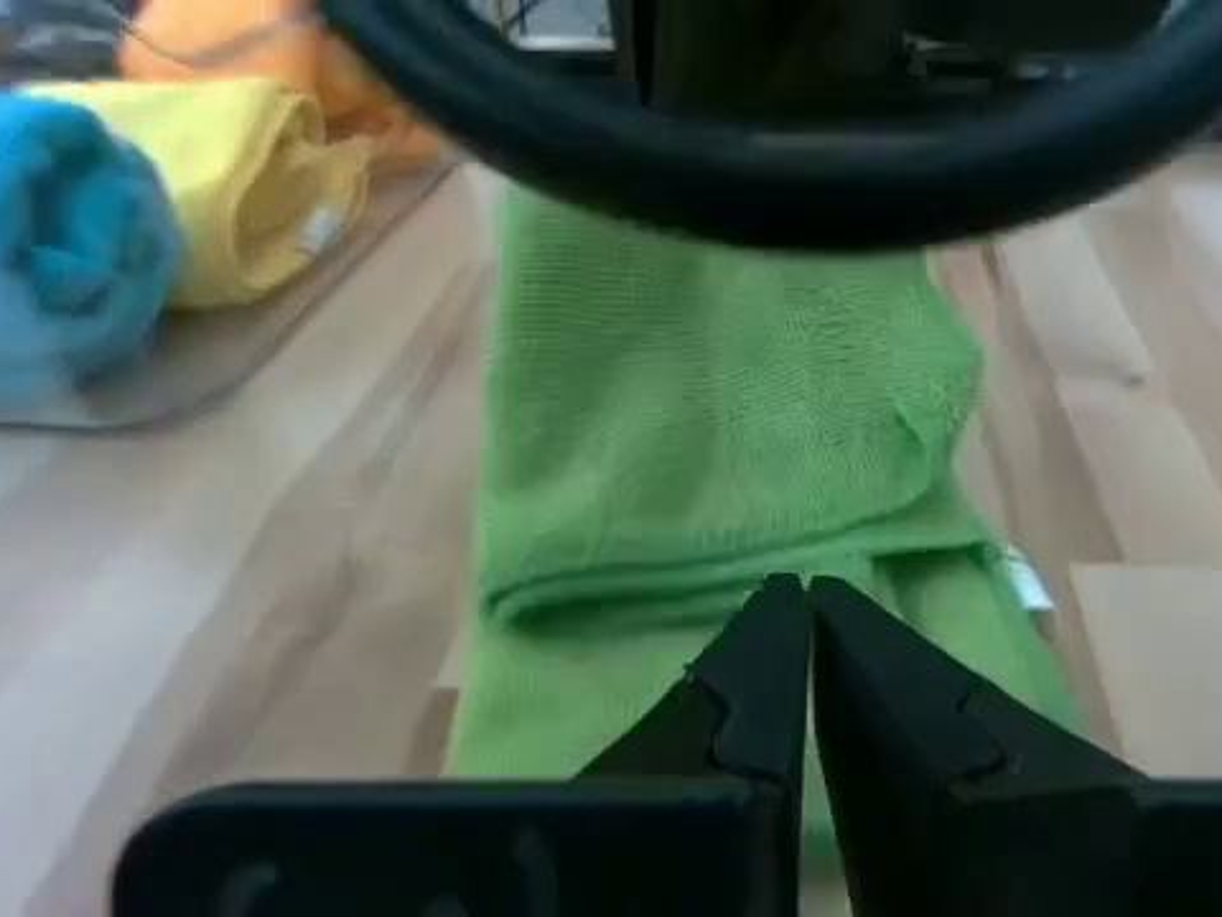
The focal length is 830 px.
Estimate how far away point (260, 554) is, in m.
0.20
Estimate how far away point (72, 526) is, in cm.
20.5
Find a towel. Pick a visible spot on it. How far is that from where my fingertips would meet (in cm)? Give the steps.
Where the fingertips would meet: pixel (807, 609), depth ≈ 11.0 cm
Towel: pixel (42, 217), depth ≈ 21.0 cm
Ahead = object depth − fingertip depth = 21.0 − 11.0 = 10.0 cm
Right of the fingertips ≈ -18.8 cm
Down from the fingertips ≈ -8.3 cm
Straight-line distance = √(ahead² + right² + down²) = √(10.0² + (-18.8)² + (-8.3)²) = 22.9 cm
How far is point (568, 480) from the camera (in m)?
0.18
